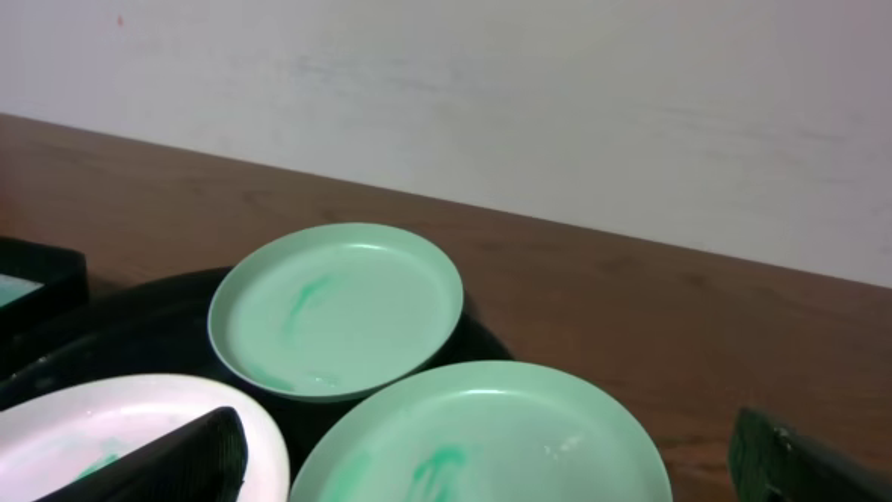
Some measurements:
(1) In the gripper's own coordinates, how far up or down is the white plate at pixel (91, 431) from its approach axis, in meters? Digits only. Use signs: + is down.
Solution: 0.128
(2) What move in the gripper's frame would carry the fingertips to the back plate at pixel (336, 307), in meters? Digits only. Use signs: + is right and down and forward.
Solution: [-0.114, 0.115, 0.265]
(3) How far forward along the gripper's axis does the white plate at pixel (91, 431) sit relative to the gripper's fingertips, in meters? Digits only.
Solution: 0.141
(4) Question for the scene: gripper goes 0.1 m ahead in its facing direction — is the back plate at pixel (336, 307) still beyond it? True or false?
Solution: True
